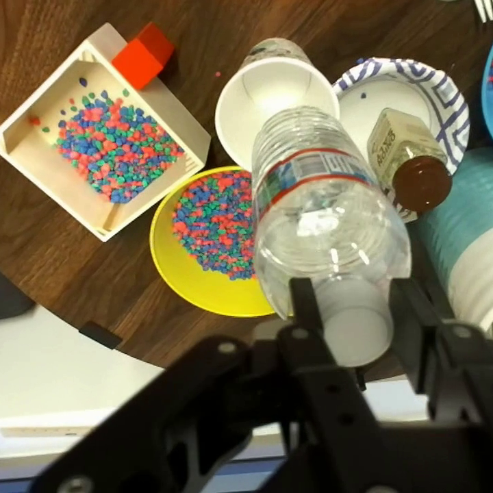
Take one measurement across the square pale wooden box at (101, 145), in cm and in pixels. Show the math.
Physical span ≈ 14.4 cm
Edge pixels: (50, 197), (163, 84)
Apparent span = √((163 − 50)² + (197 − 84)²) = 160 px
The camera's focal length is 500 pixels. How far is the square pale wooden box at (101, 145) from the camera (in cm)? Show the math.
Distance = focal length × physical span / apparent span = 500 × 14.4 / 160 = 45.0 cm
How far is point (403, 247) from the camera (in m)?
0.188
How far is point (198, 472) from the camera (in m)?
0.105
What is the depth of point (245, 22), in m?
0.429
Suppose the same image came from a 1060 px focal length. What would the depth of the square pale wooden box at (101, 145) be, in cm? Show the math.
Distance = focal length × physical span / apparent span = 1060 × 14.4 / 160 = 95.4 cm
